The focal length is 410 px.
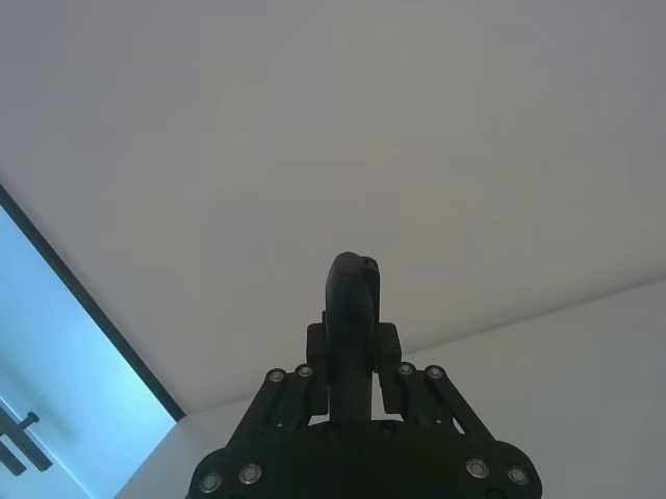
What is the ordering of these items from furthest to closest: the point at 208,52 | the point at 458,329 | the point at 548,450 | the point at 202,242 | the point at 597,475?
the point at 202,242 → the point at 458,329 → the point at 208,52 → the point at 548,450 → the point at 597,475

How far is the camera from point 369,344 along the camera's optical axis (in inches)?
6.19

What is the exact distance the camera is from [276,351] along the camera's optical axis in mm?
757

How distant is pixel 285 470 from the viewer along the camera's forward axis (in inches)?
3.95

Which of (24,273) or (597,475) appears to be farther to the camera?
(24,273)

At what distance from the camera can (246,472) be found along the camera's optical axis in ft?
0.327

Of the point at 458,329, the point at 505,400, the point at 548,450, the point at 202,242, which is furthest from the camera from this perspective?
the point at 202,242

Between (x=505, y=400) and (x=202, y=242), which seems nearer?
(x=505, y=400)

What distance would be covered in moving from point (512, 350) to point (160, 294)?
0.625 m

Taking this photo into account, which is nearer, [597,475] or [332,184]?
[597,475]

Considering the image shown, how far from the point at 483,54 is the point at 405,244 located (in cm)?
25.4

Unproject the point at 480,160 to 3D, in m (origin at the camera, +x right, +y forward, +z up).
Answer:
(0.176, 0.494, 0.108)

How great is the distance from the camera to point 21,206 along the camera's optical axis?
2.606 feet

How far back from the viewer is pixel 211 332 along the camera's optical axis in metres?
0.791

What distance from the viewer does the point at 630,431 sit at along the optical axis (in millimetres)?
331

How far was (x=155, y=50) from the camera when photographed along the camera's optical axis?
56.4 centimetres

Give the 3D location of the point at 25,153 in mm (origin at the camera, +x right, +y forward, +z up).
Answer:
(-555, 725, 173)

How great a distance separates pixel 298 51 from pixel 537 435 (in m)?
0.494

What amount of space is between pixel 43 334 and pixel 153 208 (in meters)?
0.587

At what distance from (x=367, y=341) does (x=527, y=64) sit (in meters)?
0.413

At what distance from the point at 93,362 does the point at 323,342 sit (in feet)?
3.441

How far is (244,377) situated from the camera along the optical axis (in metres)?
0.823

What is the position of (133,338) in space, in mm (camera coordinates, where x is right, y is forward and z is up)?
(-437, 882, -193)
